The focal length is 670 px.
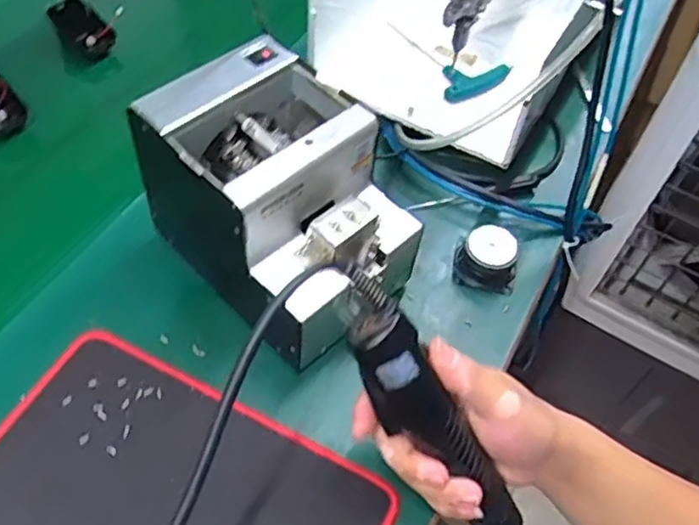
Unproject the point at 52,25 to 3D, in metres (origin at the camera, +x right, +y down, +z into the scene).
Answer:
(-0.315, -0.250, 0.697)

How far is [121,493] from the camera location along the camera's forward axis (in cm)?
44.0

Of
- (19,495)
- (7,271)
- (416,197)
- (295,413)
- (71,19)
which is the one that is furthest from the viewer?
(7,271)

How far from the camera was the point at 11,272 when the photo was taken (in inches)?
30.44

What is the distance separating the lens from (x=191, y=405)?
478mm

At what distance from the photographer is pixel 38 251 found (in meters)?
0.77

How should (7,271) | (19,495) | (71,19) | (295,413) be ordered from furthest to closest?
1. (7,271)
2. (71,19)
3. (295,413)
4. (19,495)

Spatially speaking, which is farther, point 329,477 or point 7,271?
point 7,271

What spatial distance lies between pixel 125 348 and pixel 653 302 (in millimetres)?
712

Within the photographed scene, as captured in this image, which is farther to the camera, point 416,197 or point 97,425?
point 416,197

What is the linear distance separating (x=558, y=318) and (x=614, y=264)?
0.479 ft

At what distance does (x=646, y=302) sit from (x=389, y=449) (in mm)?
633

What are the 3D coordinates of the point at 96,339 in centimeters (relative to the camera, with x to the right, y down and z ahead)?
(-19.4, 5.9, 50.6)

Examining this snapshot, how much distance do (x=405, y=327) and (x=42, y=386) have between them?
0.928 feet

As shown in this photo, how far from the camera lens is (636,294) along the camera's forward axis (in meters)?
0.92

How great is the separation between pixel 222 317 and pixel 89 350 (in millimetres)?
103

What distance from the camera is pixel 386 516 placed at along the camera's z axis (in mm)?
454

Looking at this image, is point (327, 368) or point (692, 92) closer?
point (327, 368)

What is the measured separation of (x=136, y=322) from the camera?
0.52 m

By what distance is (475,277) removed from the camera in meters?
0.56

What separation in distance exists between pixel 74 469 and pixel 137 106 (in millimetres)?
249

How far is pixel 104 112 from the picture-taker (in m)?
0.74

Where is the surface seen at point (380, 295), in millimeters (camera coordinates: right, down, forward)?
(17, 18, 366)
